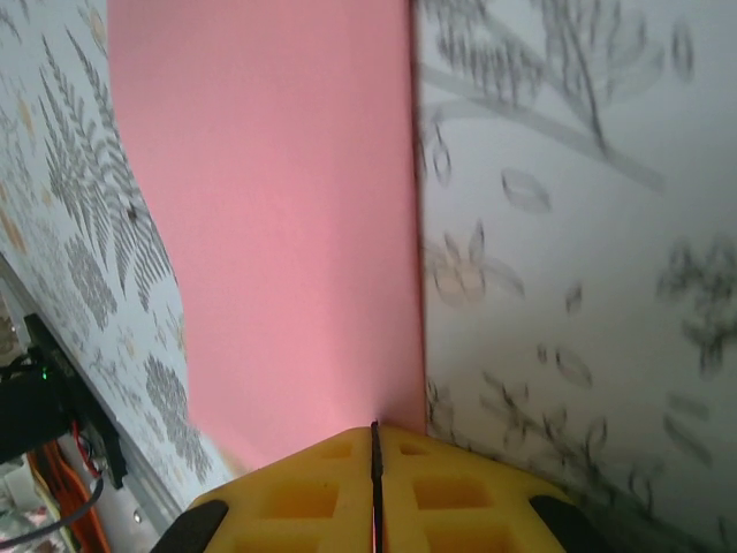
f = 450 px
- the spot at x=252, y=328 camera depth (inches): 4.5
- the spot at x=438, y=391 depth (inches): 3.1
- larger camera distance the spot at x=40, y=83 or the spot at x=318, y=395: spot at x=40, y=83
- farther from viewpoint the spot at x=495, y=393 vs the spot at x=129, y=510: spot at x=129, y=510
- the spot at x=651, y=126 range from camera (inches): 1.7
